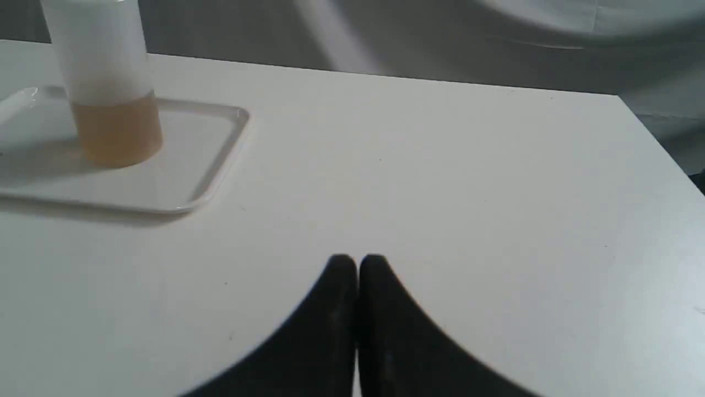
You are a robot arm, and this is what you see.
Operator: Pixel 469,336 closer than 6 inches to the lens? True or false?
Robot: false
Operator: What's the distance between pixel 447,252 and pixel 605,82? (Unit: inches) Tell me briefly.
Robot: Somewhere around 26.9 inches.
Operator: What's the distance from my viewpoint to pixel 605,82? (Unit: inches) Answer in a sentence.
Robot: The camera is 36.0 inches from pixel 605,82.
